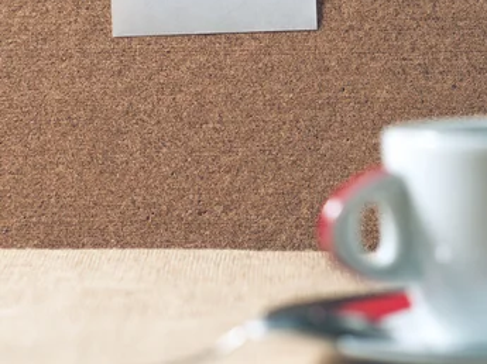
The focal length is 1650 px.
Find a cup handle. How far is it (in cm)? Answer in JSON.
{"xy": [350, 226], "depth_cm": 38.6}
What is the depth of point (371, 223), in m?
0.64
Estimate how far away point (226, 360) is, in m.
0.40
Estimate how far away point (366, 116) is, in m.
0.63
